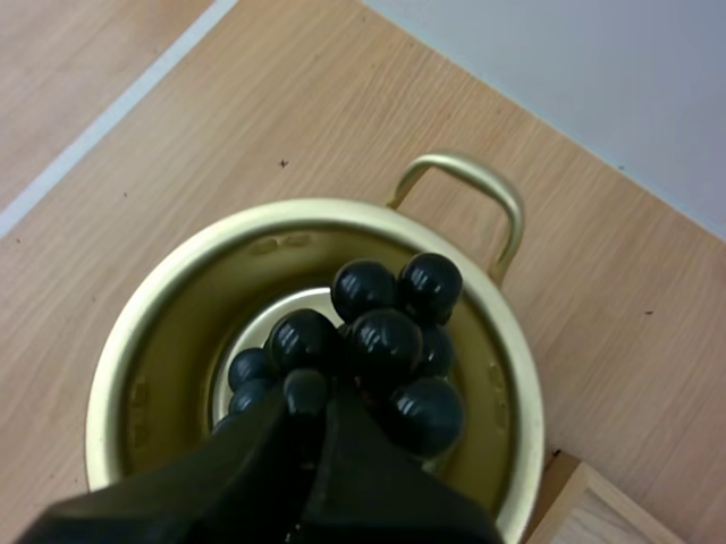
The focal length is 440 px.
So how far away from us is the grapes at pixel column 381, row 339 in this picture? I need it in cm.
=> roughly 11.6 centimetres
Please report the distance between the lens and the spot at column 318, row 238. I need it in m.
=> roughly 0.185 metres
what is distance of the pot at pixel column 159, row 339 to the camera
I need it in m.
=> roughly 0.177 metres
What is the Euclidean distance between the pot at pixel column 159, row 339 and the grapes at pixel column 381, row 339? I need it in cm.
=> roughly 10.7 centimetres
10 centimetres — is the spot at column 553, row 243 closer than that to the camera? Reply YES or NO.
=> NO
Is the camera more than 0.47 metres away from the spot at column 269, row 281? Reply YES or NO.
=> NO
